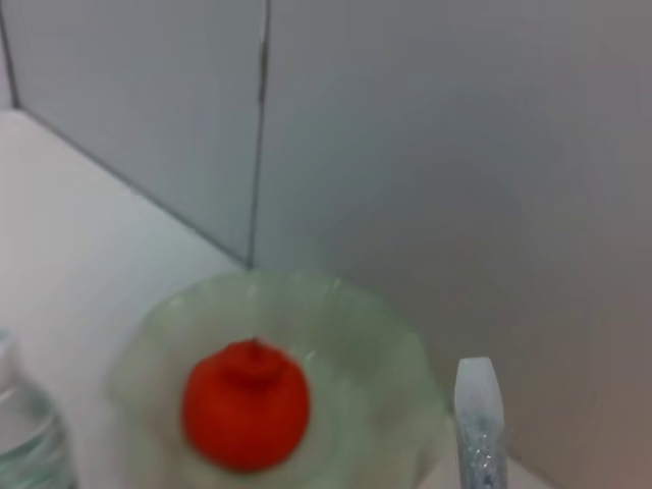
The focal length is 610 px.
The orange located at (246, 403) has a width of 0.09m.
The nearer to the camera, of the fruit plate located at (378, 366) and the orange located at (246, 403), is the orange.
